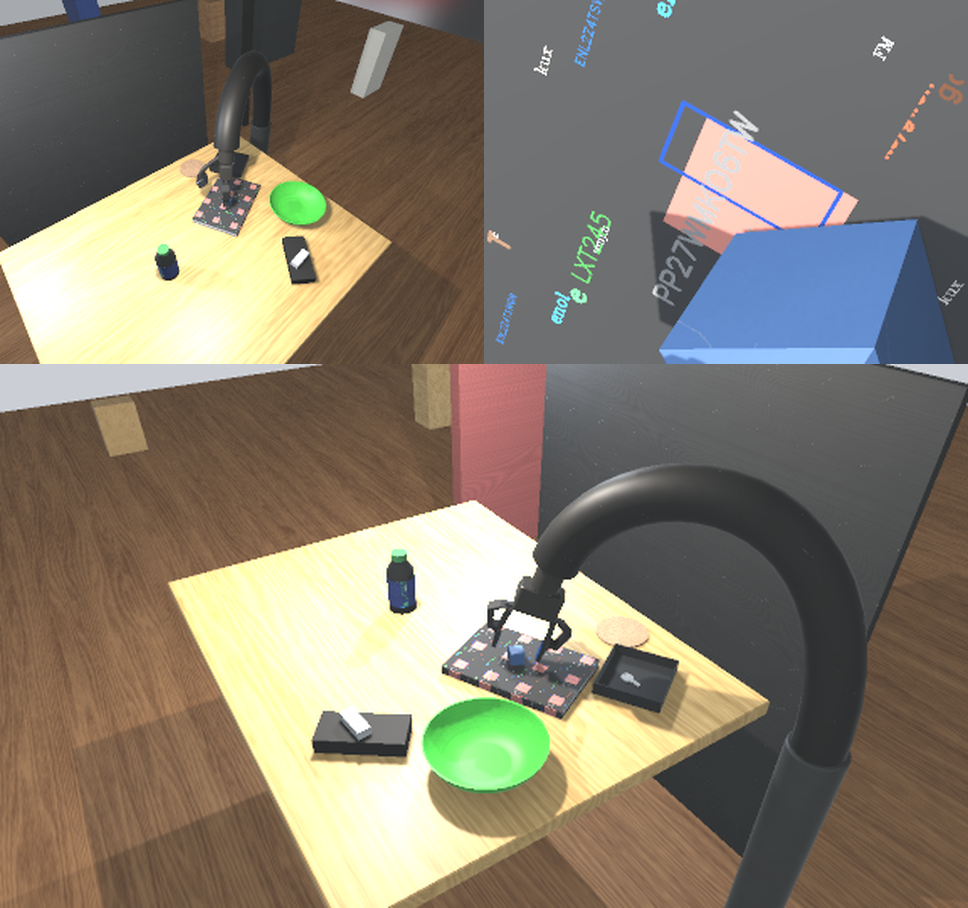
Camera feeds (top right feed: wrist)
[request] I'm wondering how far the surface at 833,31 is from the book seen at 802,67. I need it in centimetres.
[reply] 0.6
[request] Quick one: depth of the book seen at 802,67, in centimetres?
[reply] 9.0
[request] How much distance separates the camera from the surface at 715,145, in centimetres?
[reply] 10.0
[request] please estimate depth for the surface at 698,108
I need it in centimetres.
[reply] 9.8
